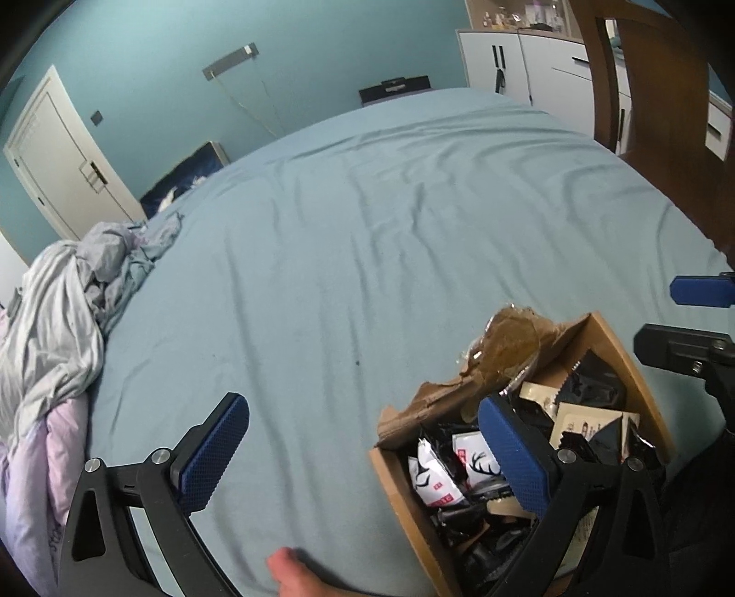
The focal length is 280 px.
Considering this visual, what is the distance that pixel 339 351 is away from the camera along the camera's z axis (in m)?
0.275

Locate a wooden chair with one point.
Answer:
(653, 92)

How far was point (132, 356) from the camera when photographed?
0.375 metres

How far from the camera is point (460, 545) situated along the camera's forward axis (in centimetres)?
14.5

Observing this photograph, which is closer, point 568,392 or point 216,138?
point 568,392

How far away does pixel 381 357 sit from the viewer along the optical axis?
26.0 cm

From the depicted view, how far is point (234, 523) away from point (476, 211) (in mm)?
454

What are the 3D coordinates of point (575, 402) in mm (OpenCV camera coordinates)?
(127, 53, 130)

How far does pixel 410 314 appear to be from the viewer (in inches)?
10.93

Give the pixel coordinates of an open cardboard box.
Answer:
[611,340]

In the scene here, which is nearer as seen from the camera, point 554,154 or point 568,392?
point 568,392

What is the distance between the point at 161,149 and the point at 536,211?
2.004m

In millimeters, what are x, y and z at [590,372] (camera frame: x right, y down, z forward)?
(150, 39, 142)

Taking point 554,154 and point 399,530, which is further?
point 554,154

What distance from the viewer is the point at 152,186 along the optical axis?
4.500ft

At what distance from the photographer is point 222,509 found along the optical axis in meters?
0.206

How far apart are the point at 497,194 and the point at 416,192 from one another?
118 millimetres

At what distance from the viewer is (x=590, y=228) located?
10.50 inches

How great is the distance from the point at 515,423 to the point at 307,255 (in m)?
0.335
